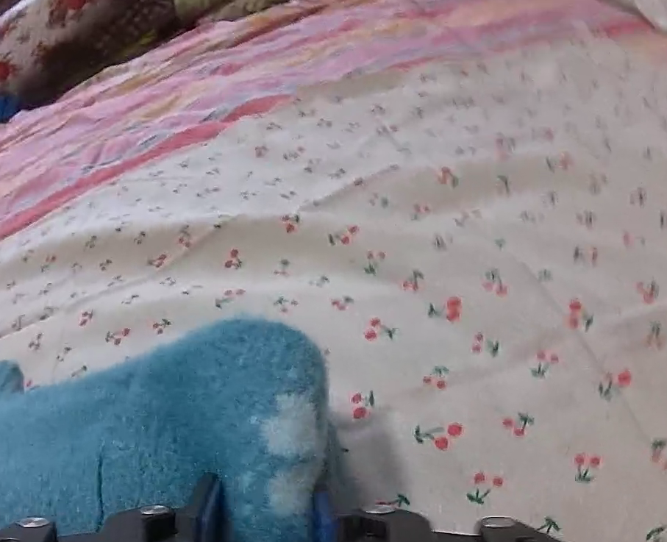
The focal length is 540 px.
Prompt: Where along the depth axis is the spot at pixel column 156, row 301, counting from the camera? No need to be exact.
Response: 35 cm

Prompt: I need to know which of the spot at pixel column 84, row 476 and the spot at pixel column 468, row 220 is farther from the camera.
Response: The spot at pixel column 468, row 220

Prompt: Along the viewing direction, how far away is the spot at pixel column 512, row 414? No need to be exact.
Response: 21 cm

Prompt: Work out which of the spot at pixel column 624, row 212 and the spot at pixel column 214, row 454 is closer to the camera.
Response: The spot at pixel column 214, row 454

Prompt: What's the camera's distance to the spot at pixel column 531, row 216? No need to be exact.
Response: 31 cm

